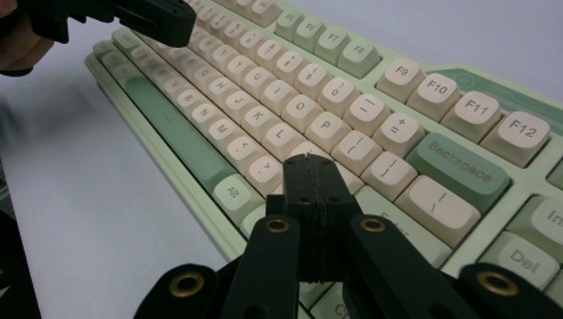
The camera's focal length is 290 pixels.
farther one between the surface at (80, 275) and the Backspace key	surface at (80, 275)
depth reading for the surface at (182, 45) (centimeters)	18
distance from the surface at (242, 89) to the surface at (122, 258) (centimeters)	12
